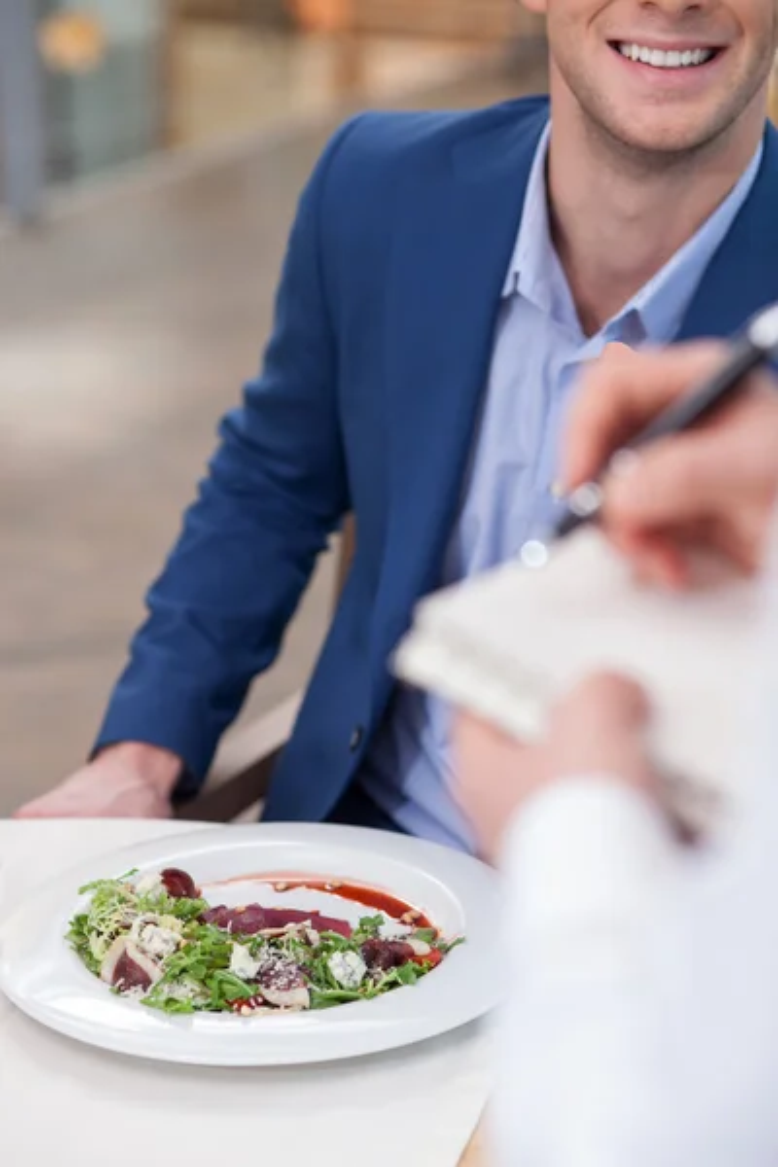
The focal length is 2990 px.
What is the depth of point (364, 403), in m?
2.400
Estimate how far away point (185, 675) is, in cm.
239.0
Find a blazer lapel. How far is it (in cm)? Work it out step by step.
Location: (442, 345)
Edge pixels: (384, 675), (508, 111)
Apparent size = √((508 − 384)² + (675 − 111)²) = 577 px
Physical size ≈ 45.2 cm
Distance from the camera = focal length × physical size ÷ apparent size = 2990 × 45.2 ÷ 577 = 234.2 cm
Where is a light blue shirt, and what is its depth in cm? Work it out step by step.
Location: (524, 467)
Edge pixels: (389, 812), (757, 152)
Apparent size = √((757 − 389)² + (812 − 152)²) = 756 px
Physical size ≈ 58.3 cm
Distance from the camera = focal length × physical size ÷ apparent size = 2990 × 58.3 ÷ 756 = 230.6 cm
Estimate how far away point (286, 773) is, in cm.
238.5
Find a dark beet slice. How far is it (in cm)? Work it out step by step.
Location: (271, 920)
Edge pixels: (203, 917), (349, 924)
Apparent size = √((349 − 203)² + (924 − 917)²) = 146 px
Physical size ≈ 9.2 cm
Distance from the camera = focal length × physical size ÷ apparent size = 2990 × 9.2 ÷ 146 = 188.4 cm
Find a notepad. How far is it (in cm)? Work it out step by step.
Location: (588, 635)
Edge pixels: (417, 611), (751, 693)
Apparent size = √((751 − 417)² + (693 − 611)²) = 344 px
Physical size ≈ 15.7 cm
Distance from the camera = focal length × physical size ÷ apparent size = 2990 × 15.7 ÷ 344 = 136.5 cm
